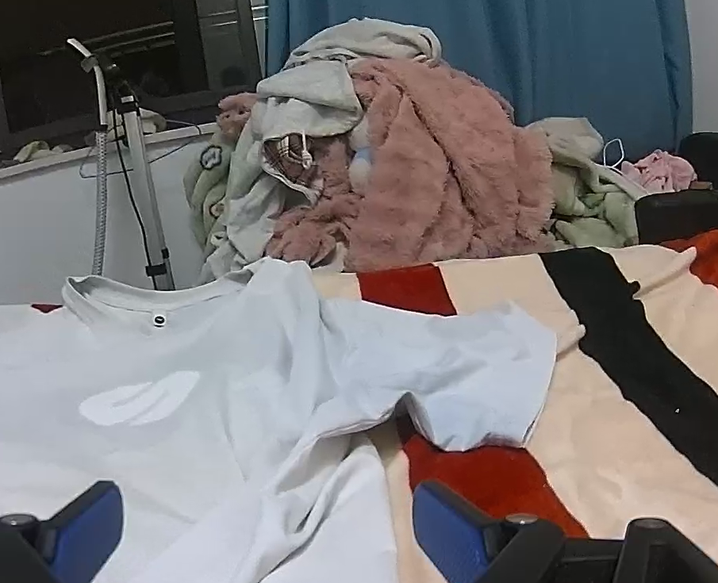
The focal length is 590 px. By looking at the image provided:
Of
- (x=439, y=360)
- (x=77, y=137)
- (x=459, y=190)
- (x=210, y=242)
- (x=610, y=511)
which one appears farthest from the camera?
(x=77, y=137)

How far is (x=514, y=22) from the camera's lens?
1557 millimetres

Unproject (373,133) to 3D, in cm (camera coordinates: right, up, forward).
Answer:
(3.3, 30.8, 112.1)

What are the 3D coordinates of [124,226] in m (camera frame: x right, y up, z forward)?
(-0.622, 0.184, 1.483)

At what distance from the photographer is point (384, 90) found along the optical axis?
111.6cm

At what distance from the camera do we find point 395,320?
52.1cm

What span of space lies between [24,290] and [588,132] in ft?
5.642

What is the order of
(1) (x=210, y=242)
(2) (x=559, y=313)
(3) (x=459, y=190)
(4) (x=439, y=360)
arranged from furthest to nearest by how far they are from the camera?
(1) (x=210, y=242), (3) (x=459, y=190), (2) (x=559, y=313), (4) (x=439, y=360)

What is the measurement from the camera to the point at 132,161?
4.329 feet

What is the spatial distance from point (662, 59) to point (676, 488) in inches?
71.03

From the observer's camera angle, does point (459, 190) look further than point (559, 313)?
Yes

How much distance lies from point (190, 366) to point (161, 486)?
155 mm

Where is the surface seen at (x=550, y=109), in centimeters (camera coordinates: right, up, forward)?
(58.7, 54.9, 164.9)

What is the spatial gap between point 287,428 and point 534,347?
0.213 meters

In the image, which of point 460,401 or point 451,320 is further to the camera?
point 451,320

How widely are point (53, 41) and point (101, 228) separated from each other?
72.3 cm

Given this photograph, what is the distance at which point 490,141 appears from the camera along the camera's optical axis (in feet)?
3.782

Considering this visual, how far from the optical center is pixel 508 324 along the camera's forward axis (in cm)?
48.9

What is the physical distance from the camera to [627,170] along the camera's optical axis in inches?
57.95

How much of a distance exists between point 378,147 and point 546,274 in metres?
0.596

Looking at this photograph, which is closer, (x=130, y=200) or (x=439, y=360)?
(x=439, y=360)

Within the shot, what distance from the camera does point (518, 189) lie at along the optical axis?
3.823 ft

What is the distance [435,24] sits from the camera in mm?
1553
